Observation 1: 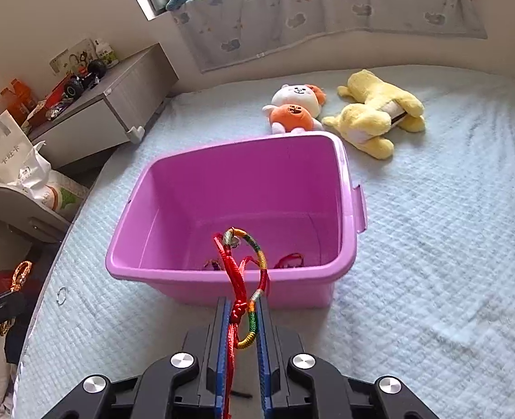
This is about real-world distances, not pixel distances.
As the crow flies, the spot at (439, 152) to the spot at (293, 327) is 54 cm.
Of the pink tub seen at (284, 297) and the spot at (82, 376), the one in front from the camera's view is the pink tub seen at (284, 297).
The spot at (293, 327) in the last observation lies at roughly 43 cm from the camera.
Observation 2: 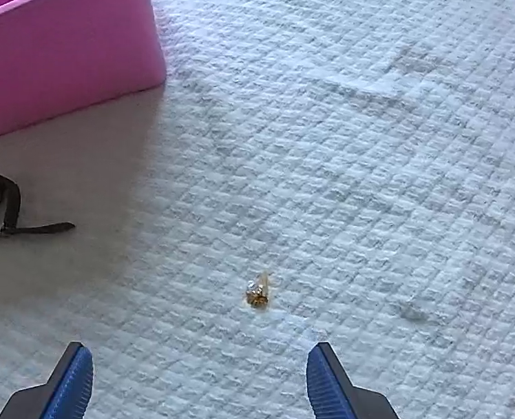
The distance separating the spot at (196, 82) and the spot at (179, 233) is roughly 18 cm.
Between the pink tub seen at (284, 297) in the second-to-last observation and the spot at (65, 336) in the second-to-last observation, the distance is 57 cm.
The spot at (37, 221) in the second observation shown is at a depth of 40 cm.
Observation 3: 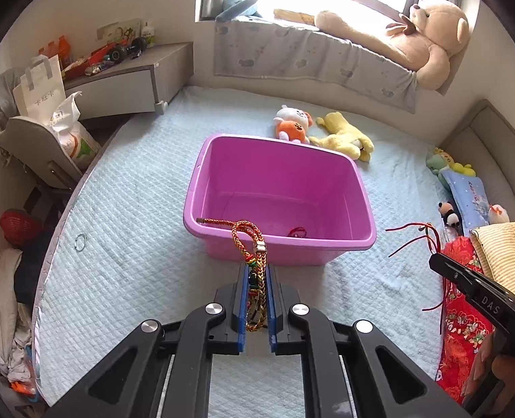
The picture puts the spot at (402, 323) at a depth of 43 cm.
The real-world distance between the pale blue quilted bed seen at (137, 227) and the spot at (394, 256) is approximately 76 cm.
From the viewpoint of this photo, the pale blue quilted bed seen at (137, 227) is 48 cm away.
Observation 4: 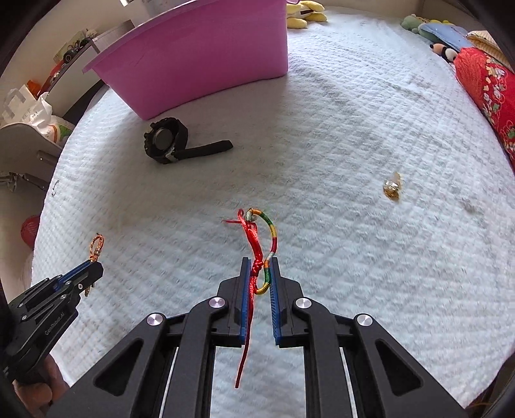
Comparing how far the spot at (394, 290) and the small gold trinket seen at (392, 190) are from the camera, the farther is the small gold trinket seen at (392, 190).
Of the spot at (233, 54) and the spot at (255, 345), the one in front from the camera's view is the spot at (255, 345).
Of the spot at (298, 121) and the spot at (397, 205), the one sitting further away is the spot at (298, 121).
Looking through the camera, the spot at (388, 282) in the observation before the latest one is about 49 cm away.
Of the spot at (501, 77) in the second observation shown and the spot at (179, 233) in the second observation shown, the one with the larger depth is the spot at (501, 77) in the second observation shown.
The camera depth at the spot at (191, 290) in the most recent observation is 18 cm.
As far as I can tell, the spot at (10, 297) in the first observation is 15 cm from the camera.
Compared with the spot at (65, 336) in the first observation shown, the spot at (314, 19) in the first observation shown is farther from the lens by 29 cm.
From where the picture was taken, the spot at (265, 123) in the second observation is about 44 cm away.
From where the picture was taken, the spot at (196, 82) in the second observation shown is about 46 cm away.
